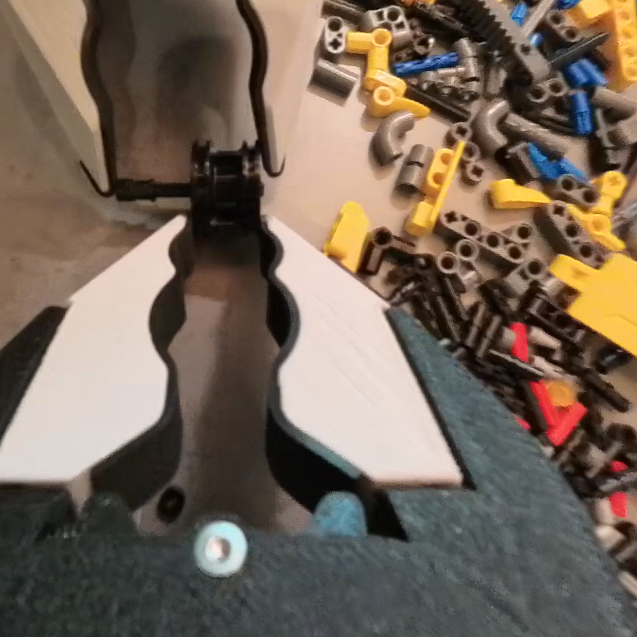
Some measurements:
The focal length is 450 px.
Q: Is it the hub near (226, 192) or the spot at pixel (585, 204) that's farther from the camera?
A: the spot at pixel (585, 204)
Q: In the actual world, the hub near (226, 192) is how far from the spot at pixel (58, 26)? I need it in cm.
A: about 6.1 cm
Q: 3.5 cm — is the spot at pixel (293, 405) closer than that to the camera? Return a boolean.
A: false
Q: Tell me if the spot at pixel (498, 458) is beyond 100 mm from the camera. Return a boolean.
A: false
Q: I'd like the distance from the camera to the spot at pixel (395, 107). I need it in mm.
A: about 164 mm
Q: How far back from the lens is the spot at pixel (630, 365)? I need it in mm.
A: about 178 mm
